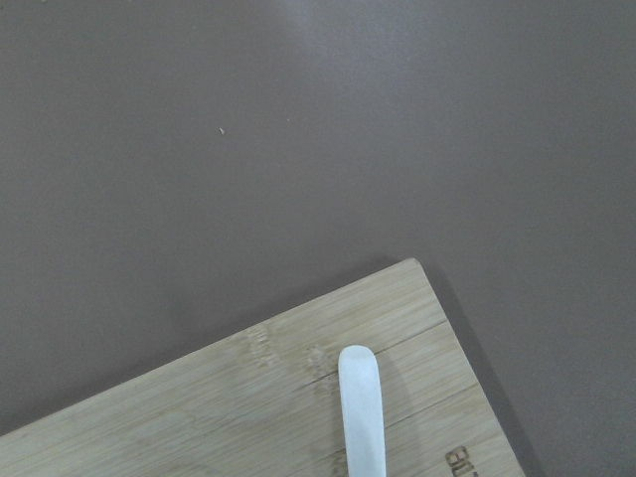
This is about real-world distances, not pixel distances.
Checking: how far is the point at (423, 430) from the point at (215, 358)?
9.8 cm.
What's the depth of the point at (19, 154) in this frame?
24.1 cm.
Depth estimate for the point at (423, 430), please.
20.5 cm.
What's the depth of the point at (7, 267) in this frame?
22.8 cm.
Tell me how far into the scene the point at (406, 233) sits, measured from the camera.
24.3 cm.
